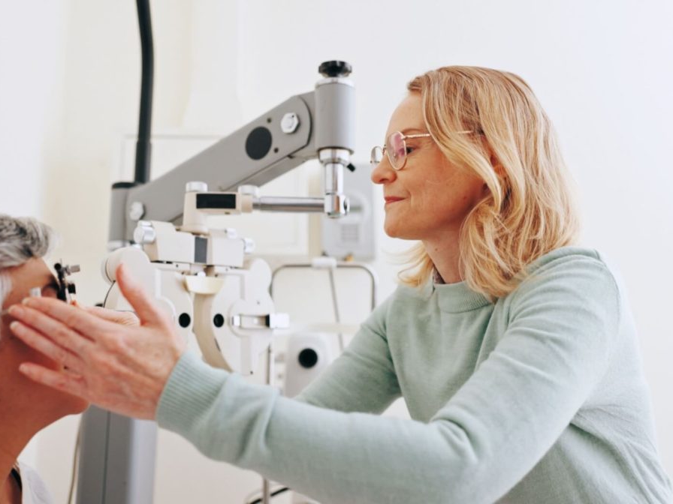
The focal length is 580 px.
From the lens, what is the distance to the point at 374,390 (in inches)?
47.5

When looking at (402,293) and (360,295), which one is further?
(360,295)

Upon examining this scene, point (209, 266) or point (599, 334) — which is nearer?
point (599, 334)

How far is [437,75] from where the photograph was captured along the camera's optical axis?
1139 millimetres

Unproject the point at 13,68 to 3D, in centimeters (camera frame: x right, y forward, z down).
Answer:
(-85, 153, -48)

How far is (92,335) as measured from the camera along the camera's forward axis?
62cm

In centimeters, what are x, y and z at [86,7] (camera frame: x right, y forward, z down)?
(-93, 216, -91)

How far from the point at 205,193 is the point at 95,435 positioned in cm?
55

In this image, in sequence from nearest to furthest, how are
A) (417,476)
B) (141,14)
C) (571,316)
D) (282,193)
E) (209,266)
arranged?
(417,476), (571,316), (209,266), (141,14), (282,193)

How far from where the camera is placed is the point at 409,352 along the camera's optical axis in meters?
1.15

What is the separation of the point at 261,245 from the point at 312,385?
93 centimetres

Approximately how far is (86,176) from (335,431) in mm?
1710

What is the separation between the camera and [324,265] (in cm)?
190

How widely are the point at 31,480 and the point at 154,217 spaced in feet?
2.00

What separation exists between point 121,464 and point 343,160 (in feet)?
2.49

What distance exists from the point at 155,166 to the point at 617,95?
1778 mm

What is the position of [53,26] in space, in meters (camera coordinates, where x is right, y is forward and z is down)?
(-0.95, 1.97, -0.76)

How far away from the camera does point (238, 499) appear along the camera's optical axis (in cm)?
196

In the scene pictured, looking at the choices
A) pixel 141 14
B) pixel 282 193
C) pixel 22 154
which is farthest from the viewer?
pixel 282 193

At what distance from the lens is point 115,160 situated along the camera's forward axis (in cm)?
200

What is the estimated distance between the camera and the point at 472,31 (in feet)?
7.58

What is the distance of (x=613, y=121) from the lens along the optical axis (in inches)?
89.5

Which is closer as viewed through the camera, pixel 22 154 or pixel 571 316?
pixel 571 316
